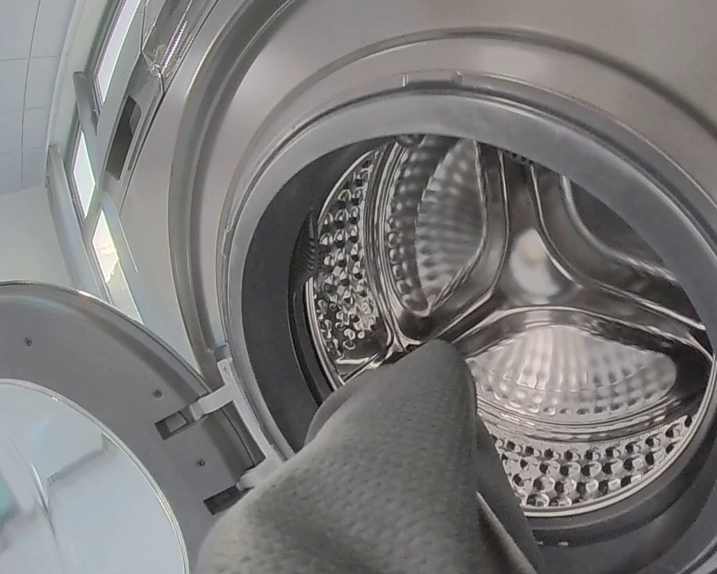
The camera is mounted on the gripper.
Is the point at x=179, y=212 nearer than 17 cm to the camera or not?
No.
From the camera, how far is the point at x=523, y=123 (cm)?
Approx. 9.8 cm.
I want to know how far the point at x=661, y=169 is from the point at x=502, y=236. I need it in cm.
Approx. 33.1 cm.
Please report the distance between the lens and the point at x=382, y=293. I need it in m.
Approx. 0.544 m.
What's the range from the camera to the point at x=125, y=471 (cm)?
Approx. 26.7 cm.
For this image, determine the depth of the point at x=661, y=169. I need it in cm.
Approx. 7.7 cm.
